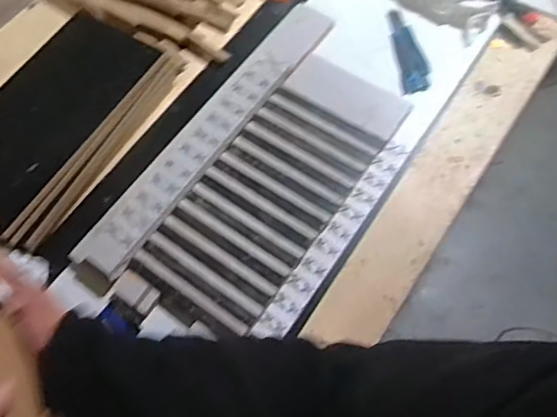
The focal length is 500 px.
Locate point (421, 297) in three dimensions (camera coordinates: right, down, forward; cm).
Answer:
(39.5, 24.7, 140.1)

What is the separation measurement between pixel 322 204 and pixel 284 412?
37.2 cm

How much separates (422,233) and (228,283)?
0.274 metres

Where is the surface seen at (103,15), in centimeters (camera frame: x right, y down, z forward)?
(-30.5, -33.6, 86.3)

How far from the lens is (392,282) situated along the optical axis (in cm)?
68.6

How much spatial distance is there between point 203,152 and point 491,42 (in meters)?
0.518

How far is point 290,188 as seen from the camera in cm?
71.1

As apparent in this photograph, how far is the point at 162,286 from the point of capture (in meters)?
0.665

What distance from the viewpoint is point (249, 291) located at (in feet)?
2.127

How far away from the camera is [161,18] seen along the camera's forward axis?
0.839 metres

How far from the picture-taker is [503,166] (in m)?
1.642

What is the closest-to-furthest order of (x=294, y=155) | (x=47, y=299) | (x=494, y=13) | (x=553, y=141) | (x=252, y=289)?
(x=47, y=299), (x=252, y=289), (x=294, y=155), (x=494, y=13), (x=553, y=141)

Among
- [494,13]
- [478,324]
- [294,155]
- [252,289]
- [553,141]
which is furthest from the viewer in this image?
[553,141]

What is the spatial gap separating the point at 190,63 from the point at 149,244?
1.124ft

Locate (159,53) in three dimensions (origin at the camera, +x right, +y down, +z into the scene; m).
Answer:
(-0.190, -0.248, 0.795)

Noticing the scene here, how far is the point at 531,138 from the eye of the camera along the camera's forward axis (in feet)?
5.802

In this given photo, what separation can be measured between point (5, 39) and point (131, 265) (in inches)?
20.93

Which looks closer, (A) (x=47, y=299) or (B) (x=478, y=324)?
(A) (x=47, y=299)

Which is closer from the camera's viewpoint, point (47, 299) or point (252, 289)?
point (47, 299)

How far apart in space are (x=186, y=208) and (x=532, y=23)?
0.643 meters

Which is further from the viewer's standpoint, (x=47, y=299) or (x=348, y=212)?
(x=348, y=212)

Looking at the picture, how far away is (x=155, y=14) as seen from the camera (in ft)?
2.780

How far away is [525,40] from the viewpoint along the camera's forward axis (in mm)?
846
